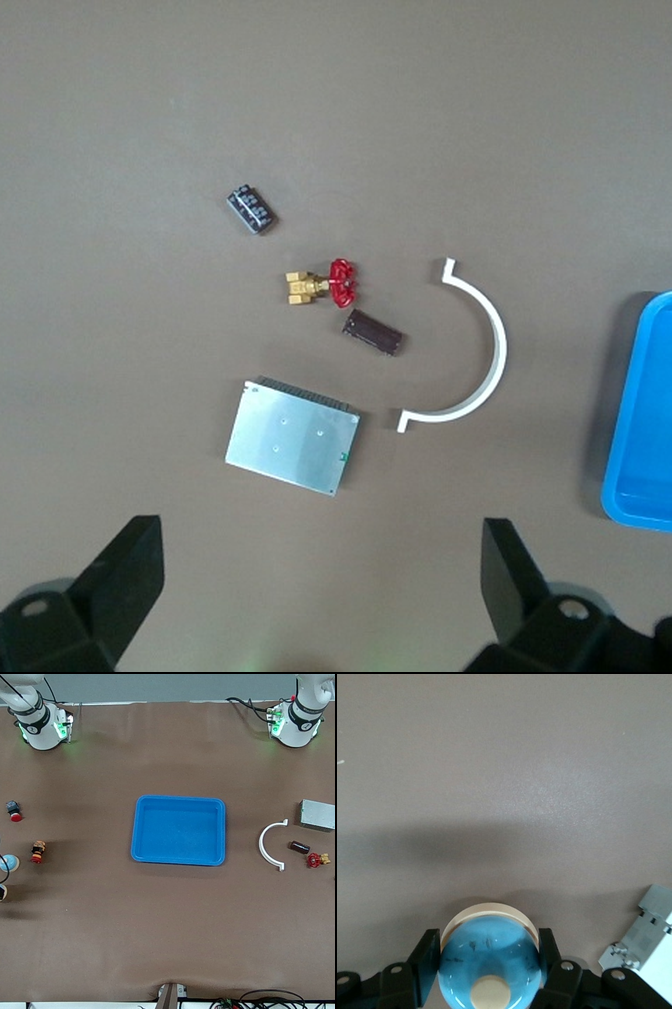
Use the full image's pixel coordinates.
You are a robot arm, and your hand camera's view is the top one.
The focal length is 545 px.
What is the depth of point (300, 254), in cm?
60.3
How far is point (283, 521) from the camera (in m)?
0.652
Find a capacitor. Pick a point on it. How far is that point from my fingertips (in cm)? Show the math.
Where the fingertips would meet: at (321, 547), depth ≈ 16.4 cm
Capacitor: at (254, 209), depth ≈ 57.6 cm
Forward = object depth − fingertip depth = 57.6 − 16.4 = 41.2 cm
Right of the fingertips ≈ -9.8 cm
Down from the fingertips ≈ -20.3 cm
Straight-line distance = √(forward² + right² + down²) = √(41.2² + (-9.8)² + (-20.3)²) = 47.0 cm
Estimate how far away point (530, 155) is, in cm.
57.3
